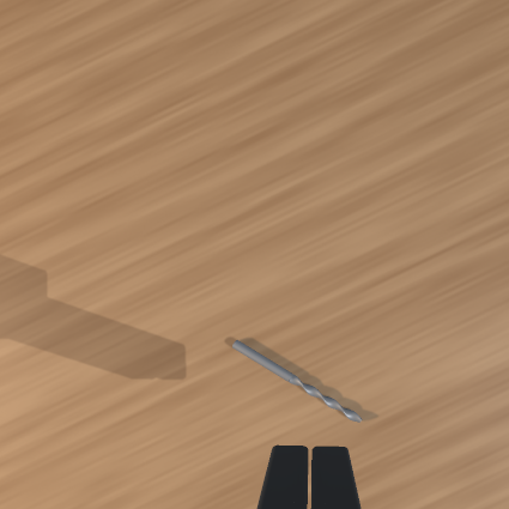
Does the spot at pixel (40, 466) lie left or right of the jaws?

left

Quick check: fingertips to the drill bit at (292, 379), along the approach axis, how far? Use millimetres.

52

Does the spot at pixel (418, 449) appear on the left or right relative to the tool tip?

right

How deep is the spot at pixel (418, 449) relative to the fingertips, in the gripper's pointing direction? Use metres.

0.055

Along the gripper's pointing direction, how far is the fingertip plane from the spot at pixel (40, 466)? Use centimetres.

5.4

